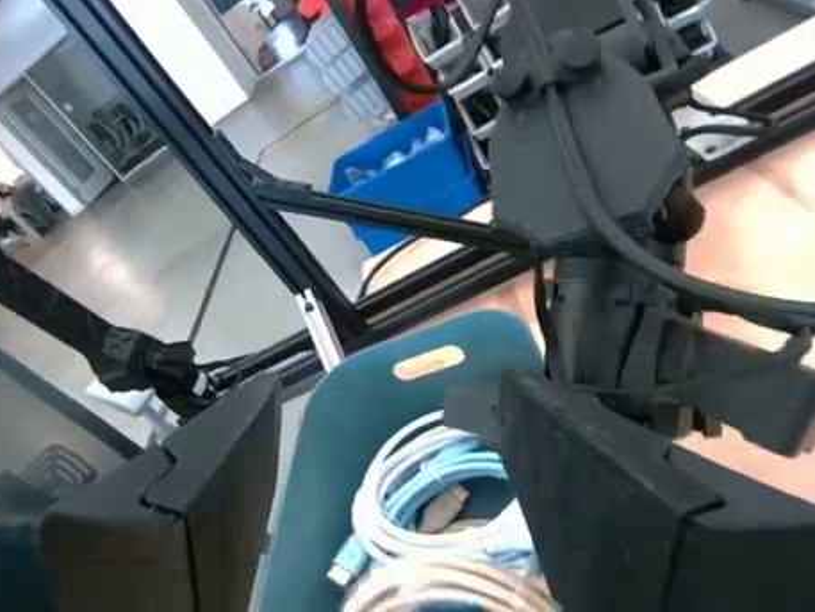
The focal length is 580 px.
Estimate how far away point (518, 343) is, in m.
0.387
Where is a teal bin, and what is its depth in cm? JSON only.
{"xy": [368, 404], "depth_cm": 46.8}
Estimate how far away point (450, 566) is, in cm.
34.2
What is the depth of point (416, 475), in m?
0.438
